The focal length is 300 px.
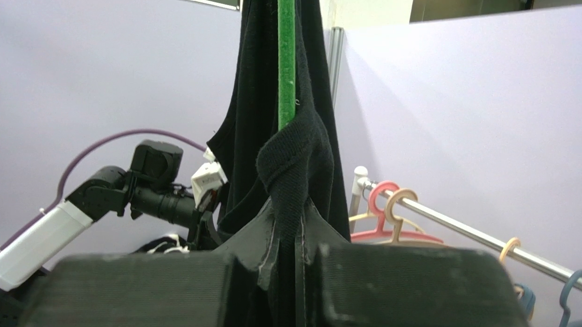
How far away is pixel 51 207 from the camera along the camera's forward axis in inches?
19.08

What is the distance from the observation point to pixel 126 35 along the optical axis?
2.559 ft

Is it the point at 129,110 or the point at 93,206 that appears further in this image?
the point at 129,110

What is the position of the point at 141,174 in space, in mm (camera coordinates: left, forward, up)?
(239, 478, -17)

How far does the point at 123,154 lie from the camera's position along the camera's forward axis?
0.840 metres

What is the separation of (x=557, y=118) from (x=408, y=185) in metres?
0.368

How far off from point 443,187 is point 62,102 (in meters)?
1.009

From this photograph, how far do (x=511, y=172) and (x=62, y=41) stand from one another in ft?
3.610

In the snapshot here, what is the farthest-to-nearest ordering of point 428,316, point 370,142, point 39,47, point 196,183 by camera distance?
1. point 370,142
2. point 39,47
3. point 196,183
4. point 428,316

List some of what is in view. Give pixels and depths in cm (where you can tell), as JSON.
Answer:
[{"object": "pinched black fabric", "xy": [297, 164], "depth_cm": 10.3}, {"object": "green hanger bar", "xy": [286, 59]}]

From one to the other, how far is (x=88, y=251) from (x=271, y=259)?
3.169 feet

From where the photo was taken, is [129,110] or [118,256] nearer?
[118,256]

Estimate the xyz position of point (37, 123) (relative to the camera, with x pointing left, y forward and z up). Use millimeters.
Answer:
(636, 740, 101)

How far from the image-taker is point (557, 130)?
60.2 centimetres

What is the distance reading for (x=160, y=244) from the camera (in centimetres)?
89.0

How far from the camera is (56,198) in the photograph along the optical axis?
75.1 centimetres

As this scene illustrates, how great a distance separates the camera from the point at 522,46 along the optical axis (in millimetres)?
638

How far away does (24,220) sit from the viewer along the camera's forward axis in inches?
30.56
